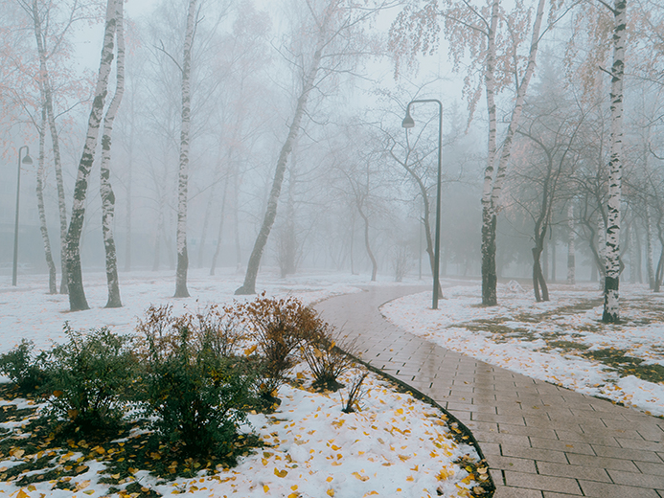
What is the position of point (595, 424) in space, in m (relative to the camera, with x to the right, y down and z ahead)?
(2.57, 1.72, 3.91)

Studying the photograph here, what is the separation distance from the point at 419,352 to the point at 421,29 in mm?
10849

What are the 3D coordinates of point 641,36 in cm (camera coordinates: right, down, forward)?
(1028, -706, 1337)

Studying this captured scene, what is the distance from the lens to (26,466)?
2.71 m

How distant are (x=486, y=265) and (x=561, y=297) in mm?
5271

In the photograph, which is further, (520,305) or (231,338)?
(520,305)

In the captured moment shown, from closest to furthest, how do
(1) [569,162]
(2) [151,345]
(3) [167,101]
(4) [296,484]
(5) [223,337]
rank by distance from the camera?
1. (4) [296,484]
2. (2) [151,345]
3. (5) [223,337]
4. (1) [569,162]
5. (3) [167,101]

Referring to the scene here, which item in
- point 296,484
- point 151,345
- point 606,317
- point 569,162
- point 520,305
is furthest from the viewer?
point 569,162

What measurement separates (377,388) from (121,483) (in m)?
3.02

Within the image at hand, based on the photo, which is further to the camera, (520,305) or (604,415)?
(520,305)

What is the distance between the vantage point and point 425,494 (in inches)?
104

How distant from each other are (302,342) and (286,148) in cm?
919

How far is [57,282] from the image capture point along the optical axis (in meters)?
21.4

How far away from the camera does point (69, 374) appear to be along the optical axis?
3.16m

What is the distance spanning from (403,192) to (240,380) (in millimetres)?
34624

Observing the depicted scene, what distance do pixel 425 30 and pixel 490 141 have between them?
4440 mm

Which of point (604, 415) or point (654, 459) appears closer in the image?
point (654, 459)

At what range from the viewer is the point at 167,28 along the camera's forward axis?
2193cm

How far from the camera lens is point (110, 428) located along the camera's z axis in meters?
3.40

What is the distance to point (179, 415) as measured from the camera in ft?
9.64

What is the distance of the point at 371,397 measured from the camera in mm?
4460

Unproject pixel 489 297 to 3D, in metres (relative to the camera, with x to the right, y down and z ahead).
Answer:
(4.99, 1.54, 12.63)

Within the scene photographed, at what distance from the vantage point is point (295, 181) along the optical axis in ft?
81.5
